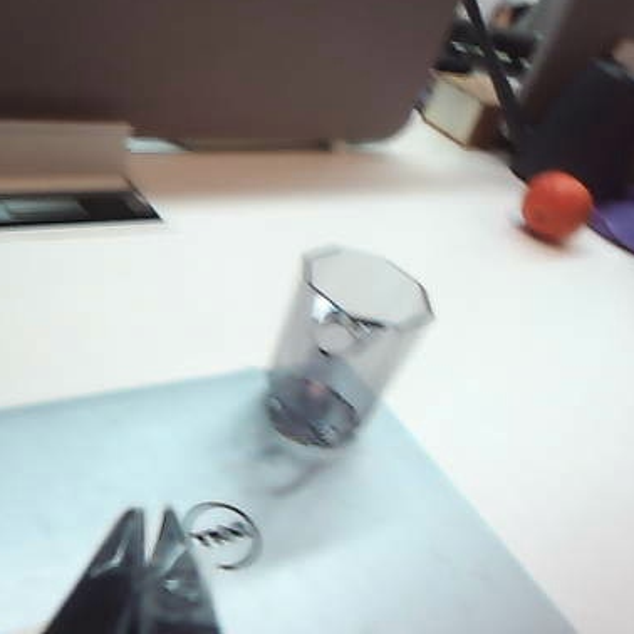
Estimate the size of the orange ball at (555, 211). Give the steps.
Physical size ≈ 7.8 cm
Opposite edges: (546, 239), (568, 173)
Size in pixels = √((568 − 546)² + (239 − 173)²) = 70 px
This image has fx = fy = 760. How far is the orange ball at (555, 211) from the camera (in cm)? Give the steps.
Distance from the camera = focal length × physical size ÷ size in pixels = 760 × 7.8 ÷ 70 = 84.7 cm
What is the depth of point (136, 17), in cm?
71.9
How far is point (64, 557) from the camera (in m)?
0.36
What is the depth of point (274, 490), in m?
0.43
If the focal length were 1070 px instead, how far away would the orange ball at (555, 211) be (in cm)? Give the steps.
Distance from the camera = focal length × physical size ÷ size in pixels = 1070 × 7.8 ÷ 70 = 119.2 cm
